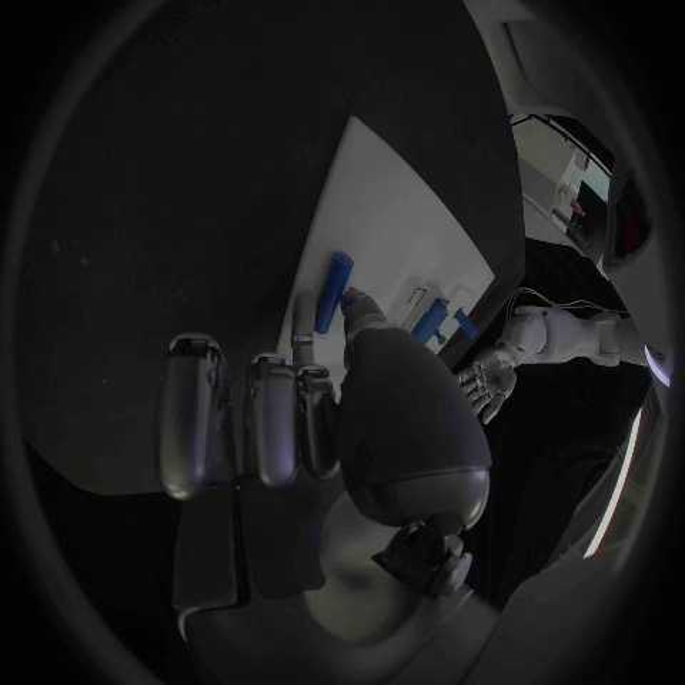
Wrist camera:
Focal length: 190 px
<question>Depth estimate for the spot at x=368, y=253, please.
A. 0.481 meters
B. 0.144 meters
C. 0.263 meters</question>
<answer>B</answer>
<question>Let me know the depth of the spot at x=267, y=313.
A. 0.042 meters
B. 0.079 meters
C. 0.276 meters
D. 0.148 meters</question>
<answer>D</answer>
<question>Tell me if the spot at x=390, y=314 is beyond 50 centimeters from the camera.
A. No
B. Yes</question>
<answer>A</answer>
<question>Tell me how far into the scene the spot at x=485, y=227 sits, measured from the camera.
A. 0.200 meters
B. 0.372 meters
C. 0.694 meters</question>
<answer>A</answer>
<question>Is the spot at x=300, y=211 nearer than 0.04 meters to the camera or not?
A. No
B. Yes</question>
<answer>A</answer>
